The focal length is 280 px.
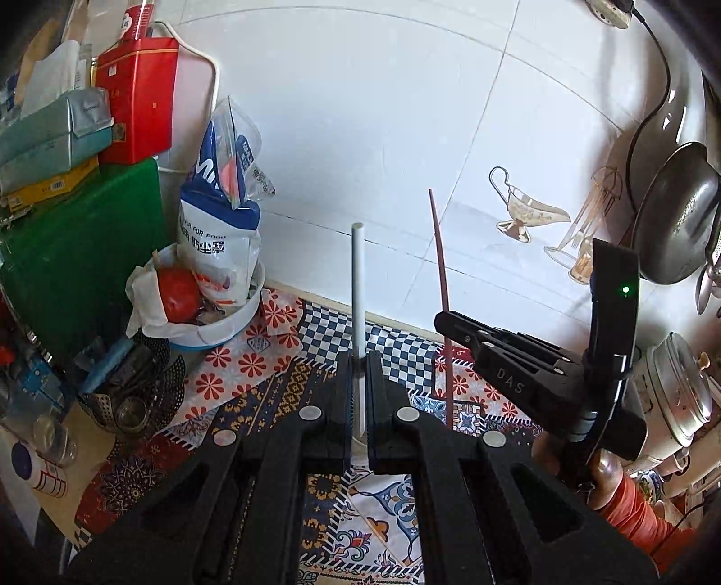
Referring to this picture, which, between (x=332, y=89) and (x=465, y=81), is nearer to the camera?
(x=465, y=81)

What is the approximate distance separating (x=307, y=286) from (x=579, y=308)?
18.56 inches

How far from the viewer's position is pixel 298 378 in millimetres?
389

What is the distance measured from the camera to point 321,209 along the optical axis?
36.4cm

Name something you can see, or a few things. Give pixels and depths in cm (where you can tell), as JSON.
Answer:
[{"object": "patterned cloth", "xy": [280, 392], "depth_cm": 36.6}, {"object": "red round fruit", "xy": [180, 292], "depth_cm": 29.4}, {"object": "white tiled wall", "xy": [361, 112], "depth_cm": 27.2}, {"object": "orange sleeve", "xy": [640, 518]}, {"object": "green box", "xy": [81, 260]}, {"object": "white chopstick", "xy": [357, 287]}]

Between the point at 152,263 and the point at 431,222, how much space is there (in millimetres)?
403

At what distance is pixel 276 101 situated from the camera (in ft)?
0.905

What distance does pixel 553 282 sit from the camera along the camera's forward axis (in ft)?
1.150

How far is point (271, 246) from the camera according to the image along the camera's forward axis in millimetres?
419

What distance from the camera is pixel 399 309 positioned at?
0.447 meters

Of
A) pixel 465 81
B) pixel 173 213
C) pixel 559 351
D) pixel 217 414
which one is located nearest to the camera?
pixel 559 351

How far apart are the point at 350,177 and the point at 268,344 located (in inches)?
10.80

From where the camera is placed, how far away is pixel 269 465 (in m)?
0.053

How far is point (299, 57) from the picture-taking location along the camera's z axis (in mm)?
235

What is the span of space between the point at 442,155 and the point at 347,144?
4.46 inches

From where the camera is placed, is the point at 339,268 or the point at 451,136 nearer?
the point at 451,136

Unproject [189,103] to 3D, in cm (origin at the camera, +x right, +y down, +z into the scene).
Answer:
(-25.2, -27.5, 27.9)

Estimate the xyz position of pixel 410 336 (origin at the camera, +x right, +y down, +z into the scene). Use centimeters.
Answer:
(8.3, 7.9, 45.8)
